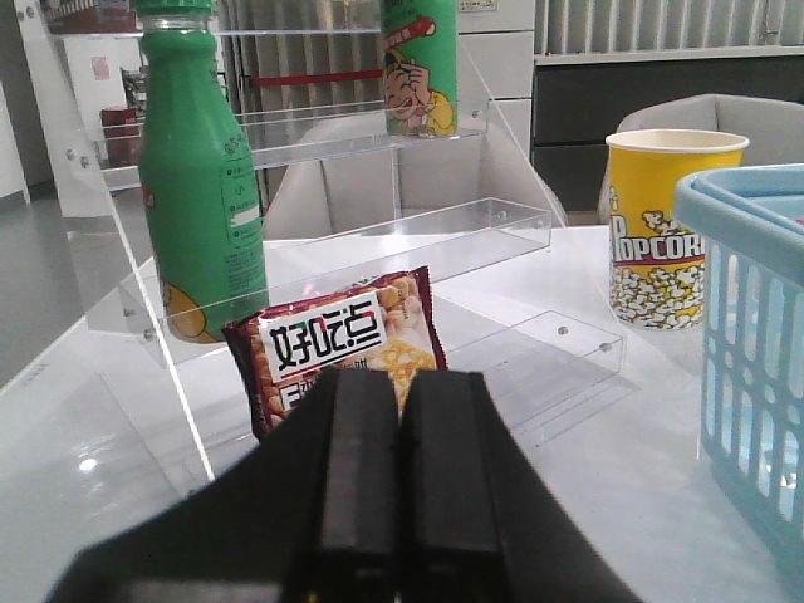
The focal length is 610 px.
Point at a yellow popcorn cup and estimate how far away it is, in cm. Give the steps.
Position in the image: (657, 256)
Opposite edges: (677, 130), (677, 328)
Span in pixels = 328 - 130 = 198 px
Real span ~ 19.3 cm
Distance from the camera = focal length * real span / span in pixels = 610 * 19.3 / 198 = 59.5 cm
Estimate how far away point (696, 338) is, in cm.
57.3
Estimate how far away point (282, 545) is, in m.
0.07
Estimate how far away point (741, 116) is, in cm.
110.3
